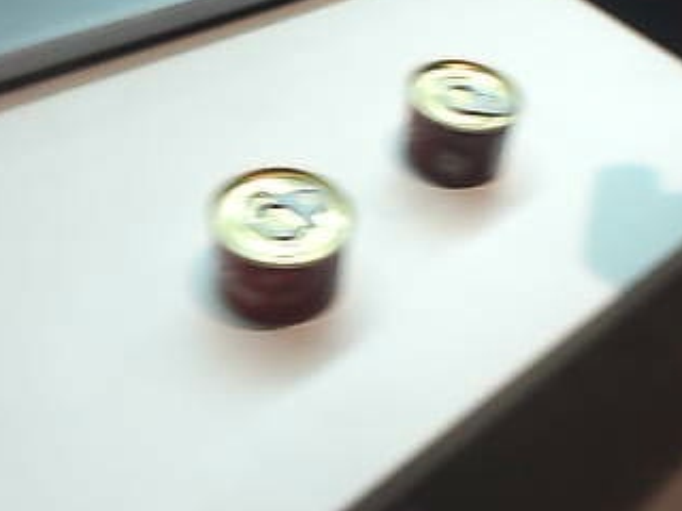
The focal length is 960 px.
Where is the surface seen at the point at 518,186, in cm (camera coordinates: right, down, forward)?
(8.6, -3.3, 46.3)

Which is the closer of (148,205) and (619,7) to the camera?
(148,205)

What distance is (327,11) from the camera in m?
0.55

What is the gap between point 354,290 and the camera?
0.41 m

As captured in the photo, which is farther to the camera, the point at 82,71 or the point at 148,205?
the point at 82,71

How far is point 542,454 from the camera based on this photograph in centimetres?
130.1

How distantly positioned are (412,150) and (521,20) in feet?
0.53

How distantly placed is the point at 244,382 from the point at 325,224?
0.07m

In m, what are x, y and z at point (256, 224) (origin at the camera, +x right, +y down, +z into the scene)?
(-0.032, -0.012, 0.379)

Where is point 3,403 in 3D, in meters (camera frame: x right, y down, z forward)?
(-0.115, 0.050, 0.363)

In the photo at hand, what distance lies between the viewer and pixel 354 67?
51.7 cm

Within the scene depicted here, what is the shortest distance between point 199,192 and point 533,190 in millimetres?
156

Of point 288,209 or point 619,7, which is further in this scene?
point 619,7

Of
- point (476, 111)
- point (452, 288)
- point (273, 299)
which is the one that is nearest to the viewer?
point (273, 299)

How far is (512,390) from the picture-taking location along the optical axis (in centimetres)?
38.6

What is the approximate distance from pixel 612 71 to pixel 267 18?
19.9 cm

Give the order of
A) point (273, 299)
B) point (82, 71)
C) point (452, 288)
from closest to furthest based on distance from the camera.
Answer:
point (273, 299)
point (452, 288)
point (82, 71)

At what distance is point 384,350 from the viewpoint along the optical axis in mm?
389

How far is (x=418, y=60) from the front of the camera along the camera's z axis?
20.80 inches

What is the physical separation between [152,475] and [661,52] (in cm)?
38.5

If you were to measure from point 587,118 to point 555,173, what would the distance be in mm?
54

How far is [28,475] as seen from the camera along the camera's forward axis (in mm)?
345

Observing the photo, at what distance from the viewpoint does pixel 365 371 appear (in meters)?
0.38
